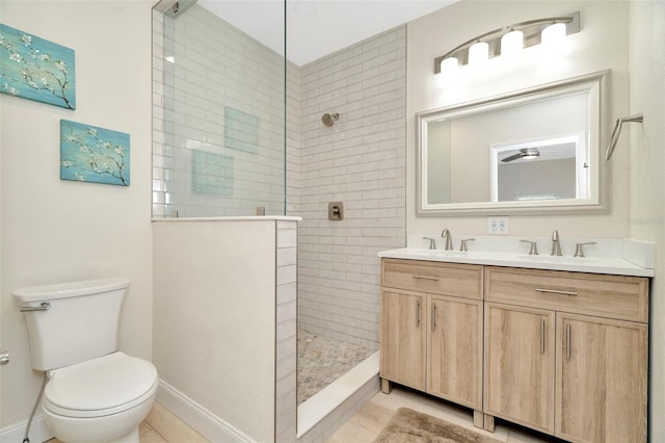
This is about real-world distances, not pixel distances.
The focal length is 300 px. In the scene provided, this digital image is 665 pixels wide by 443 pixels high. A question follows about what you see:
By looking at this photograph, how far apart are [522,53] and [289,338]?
2.23 m

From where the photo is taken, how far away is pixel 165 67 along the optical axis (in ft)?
6.96

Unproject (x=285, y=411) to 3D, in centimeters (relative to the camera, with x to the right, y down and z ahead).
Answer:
(-22, 86, 138)

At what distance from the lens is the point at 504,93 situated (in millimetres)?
2014

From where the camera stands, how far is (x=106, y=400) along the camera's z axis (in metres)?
1.21

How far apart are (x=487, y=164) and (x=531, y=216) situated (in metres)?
0.45

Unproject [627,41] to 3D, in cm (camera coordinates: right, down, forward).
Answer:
(161, -99, 166)

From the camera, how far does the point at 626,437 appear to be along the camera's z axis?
51.6 inches

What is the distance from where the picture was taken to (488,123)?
6.92 ft

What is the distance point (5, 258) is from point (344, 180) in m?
2.22

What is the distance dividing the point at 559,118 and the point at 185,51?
2.43m

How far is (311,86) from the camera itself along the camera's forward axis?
9.94ft

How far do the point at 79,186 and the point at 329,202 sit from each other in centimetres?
182

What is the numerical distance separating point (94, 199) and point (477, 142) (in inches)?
98.4

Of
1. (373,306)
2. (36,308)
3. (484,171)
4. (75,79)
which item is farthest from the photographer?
(373,306)

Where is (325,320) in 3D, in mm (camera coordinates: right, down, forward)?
(-64, 943, 2887)

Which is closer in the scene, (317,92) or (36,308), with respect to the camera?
(36,308)

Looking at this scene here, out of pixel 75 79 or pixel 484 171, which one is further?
pixel 484 171

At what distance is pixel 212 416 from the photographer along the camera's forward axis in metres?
1.60

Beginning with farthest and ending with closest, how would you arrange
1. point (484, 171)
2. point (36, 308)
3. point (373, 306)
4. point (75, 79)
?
point (373, 306)
point (484, 171)
point (75, 79)
point (36, 308)

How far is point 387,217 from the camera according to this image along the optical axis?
2520 mm

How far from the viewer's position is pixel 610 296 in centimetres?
135

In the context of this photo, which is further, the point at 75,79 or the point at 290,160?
the point at 290,160
